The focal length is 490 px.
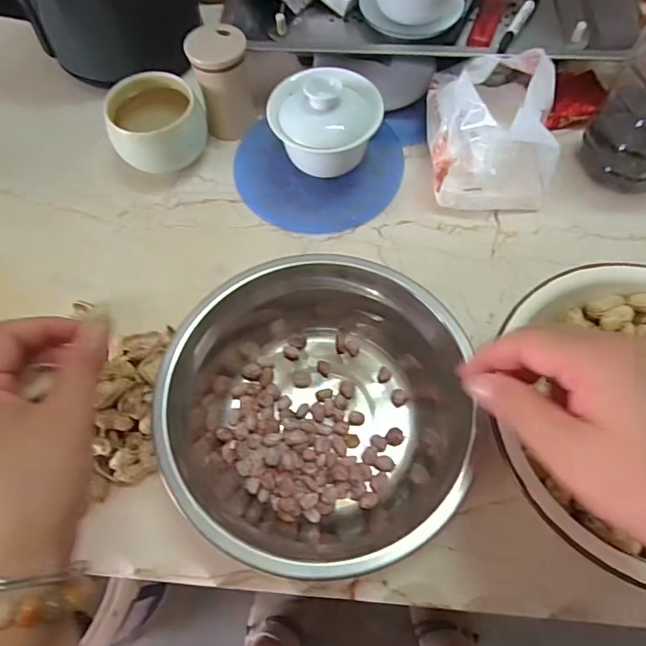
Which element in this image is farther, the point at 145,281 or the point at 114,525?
the point at 145,281

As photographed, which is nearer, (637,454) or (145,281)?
(637,454)

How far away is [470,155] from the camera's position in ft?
1.320

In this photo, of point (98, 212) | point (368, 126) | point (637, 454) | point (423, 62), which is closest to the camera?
point (637, 454)

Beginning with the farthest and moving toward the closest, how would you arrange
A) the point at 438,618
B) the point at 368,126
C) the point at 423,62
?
1. the point at 438,618
2. the point at 423,62
3. the point at 368,126

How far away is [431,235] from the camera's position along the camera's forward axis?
1.371 ft

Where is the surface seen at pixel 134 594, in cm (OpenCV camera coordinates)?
(-19.8, 28.5, 51.1)

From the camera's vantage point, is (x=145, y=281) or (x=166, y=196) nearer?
(x=145, y=281)

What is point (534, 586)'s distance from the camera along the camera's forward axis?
29.9cm

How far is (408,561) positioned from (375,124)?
325 millimetres

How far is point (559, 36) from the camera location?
19.05 inches

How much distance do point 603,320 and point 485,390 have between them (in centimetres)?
13.9

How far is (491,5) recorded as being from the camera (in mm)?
468

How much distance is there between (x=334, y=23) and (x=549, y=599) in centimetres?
51.7

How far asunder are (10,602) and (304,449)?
0.181 m

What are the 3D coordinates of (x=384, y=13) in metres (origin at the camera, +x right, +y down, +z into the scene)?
(0.058, -0.290, 0.455)

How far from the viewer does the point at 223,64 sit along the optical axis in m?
0.416

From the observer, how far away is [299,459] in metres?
0.324

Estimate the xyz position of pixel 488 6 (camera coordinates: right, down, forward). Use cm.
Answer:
(15.9, -30.6, 46.9)

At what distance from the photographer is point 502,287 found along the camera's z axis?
1.282 feet

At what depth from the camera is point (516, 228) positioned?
420 millimetres

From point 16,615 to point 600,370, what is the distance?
24.7 centimetres

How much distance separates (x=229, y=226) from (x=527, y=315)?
0.829 ft
